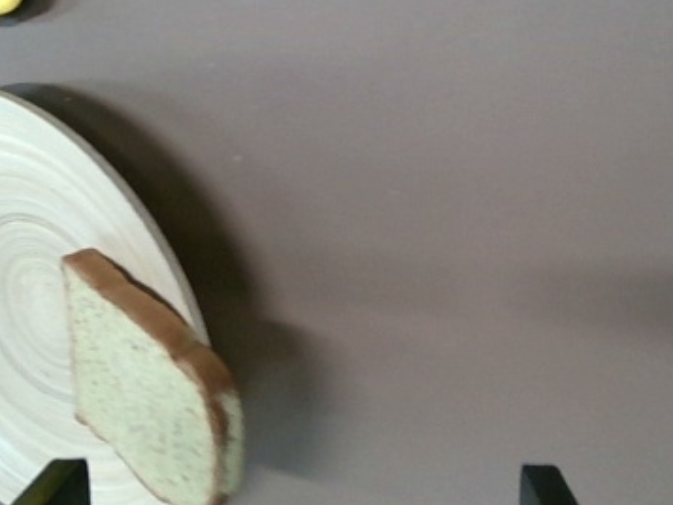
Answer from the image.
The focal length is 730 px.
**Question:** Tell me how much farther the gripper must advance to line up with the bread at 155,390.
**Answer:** 195 millimetres.

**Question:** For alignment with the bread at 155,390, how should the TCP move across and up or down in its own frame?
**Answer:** You'd move 89 millimetres to the left and 51 millimetres down.

